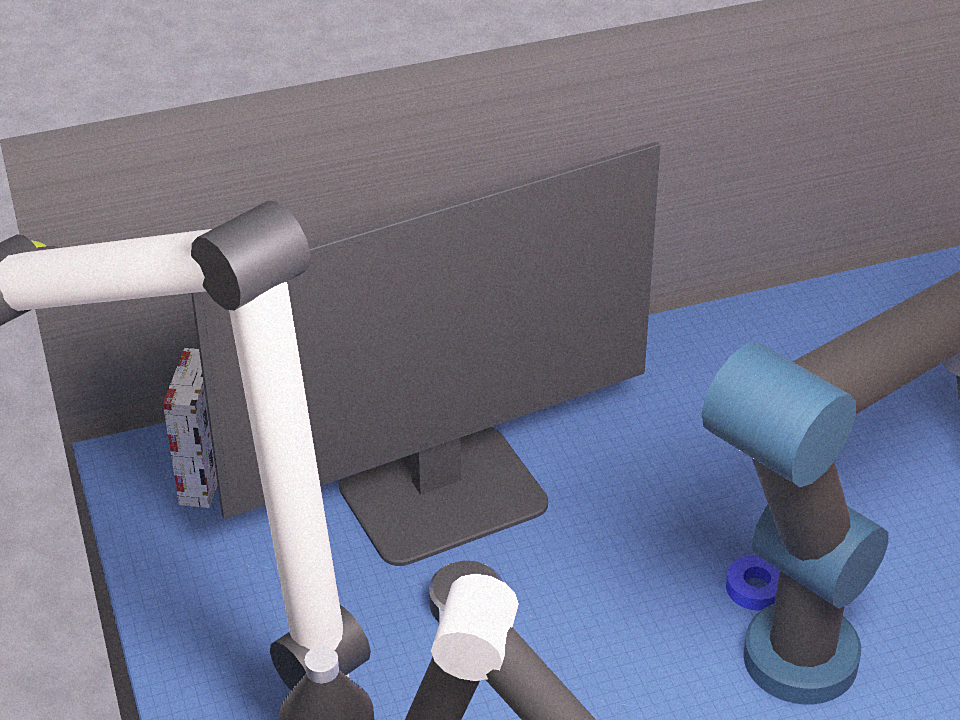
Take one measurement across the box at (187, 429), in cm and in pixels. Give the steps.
True size ≈ 18.3 cm
Edge pixels: (179, 362), (198, 506)
Size in pixels = √((198 − 179)² + (506 − 362)²) = 145 px
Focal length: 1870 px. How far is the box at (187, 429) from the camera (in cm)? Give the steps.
Depth = focal length × true size / size in pixels = 1870 × 18.3 / 145 = 236.0 cm
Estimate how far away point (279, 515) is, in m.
1.78
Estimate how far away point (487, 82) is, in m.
2.24
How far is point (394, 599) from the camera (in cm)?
215.6
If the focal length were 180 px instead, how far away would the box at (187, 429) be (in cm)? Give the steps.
Depth = focal length × true size / size in pixels = 180 × 18.3 / 145 = 22.7 cm
